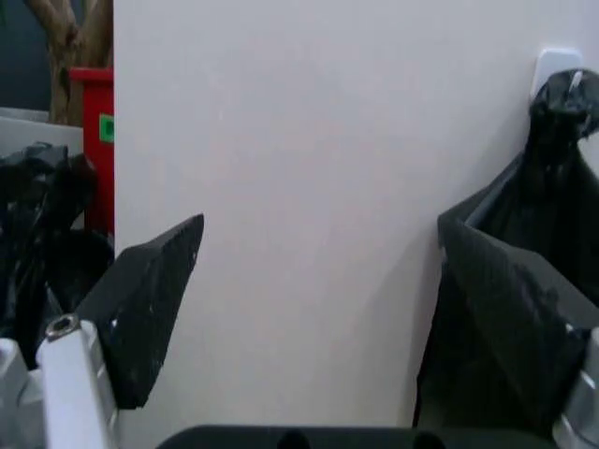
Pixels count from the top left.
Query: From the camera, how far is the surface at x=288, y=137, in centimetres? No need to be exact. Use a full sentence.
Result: From the lens, the surface at x=288, y=137 is about 43 cm away.
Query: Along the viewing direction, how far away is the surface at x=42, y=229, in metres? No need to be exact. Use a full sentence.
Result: The range from the camera to the surface at x=42, y=229 is 0.45 m.
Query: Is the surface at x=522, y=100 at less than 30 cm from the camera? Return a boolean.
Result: false
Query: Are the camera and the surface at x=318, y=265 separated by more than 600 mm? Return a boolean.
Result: false
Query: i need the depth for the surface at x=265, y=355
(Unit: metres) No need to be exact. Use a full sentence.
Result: From where the picture was taken, the surface at x=265, y=355 is about 0.48 m away.
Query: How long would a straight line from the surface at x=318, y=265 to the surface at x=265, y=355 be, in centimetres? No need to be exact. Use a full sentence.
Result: Going straight from the surface at x=318, y=265 to the surface at x=265, y=355 covers 14 cm.
